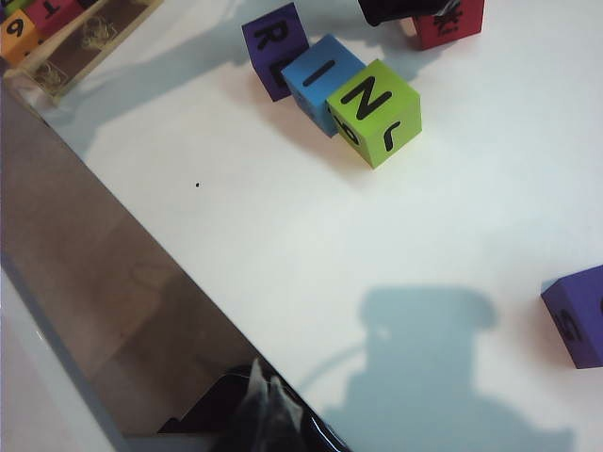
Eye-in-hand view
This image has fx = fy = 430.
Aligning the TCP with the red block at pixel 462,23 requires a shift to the right.
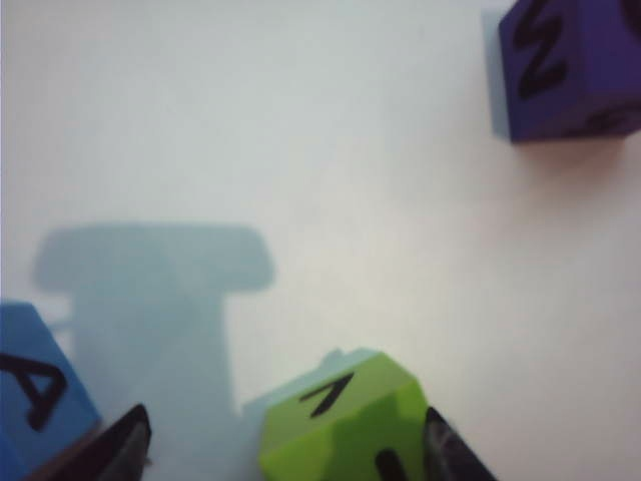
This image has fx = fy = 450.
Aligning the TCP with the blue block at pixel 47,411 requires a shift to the left.
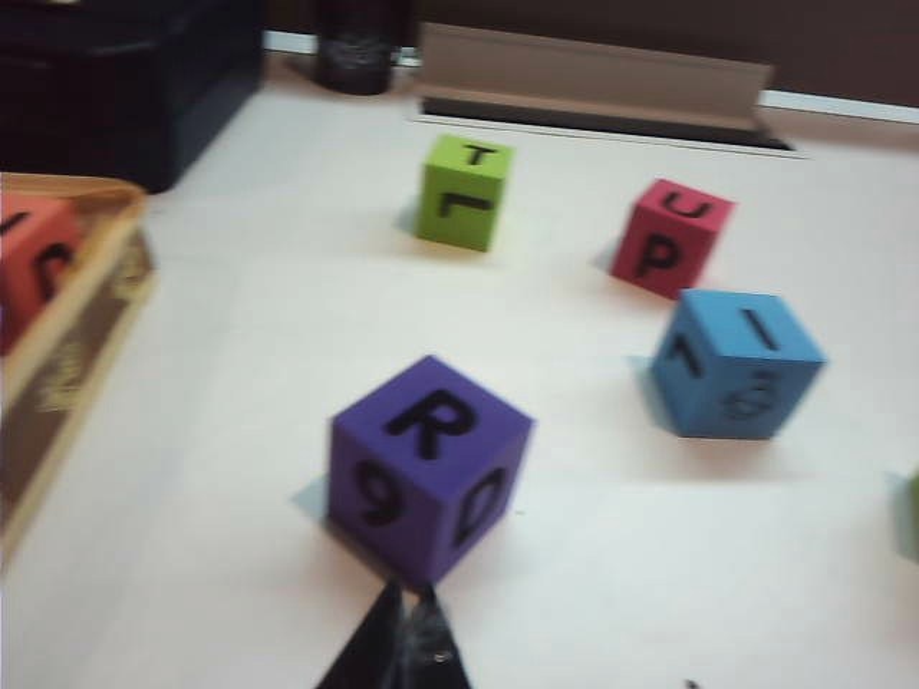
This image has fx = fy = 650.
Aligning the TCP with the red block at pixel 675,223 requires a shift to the right.
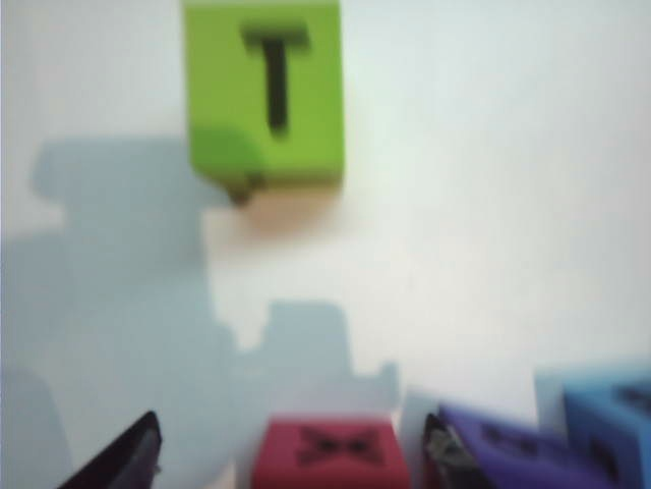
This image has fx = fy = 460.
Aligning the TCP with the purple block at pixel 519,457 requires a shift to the right.
